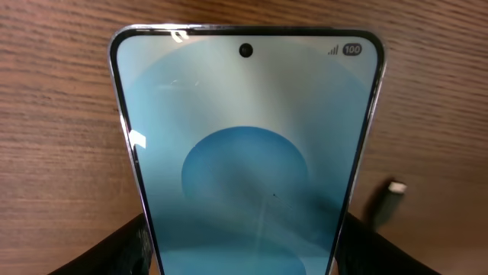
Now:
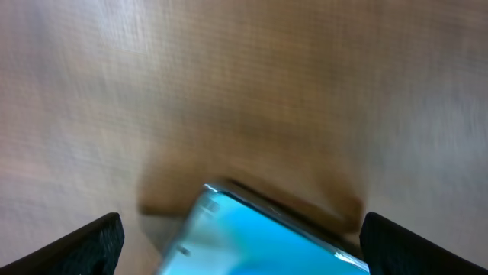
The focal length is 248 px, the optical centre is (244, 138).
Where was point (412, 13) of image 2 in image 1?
out of view
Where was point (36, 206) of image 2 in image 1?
[17, 120]
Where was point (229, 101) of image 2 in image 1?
out of view
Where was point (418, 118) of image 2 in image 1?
out of view
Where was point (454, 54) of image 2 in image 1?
out of view
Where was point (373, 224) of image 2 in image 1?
on the gripper
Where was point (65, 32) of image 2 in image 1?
out of view
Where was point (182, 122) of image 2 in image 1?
out of view
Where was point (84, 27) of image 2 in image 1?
out of view
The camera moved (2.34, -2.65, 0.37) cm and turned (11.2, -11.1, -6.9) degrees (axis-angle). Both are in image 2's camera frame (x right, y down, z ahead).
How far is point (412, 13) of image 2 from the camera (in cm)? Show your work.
In image 1: out of view, so can't triangulate
Estimated depth ≈ 7.5 cm
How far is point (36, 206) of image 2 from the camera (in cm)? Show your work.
In image 1: (17, 120)
Lens distortion: small
Corrected for the turn = (17, 120) rotated by (-11.2, 11.1, 6.9) degrees = (94, 147)
Parallax in y = 147 − 206 = -59 px
Pixels from centre = 147 − 138 = 9 px
Depth = (focal length × move down − pixels from centre × move ahead) / parallax = (248 × (-2.65) − 9 × 0.37) / (-59) = (-657.2 − 3.33) / (-59) = -660.53 / (-59) = 11.2 cm
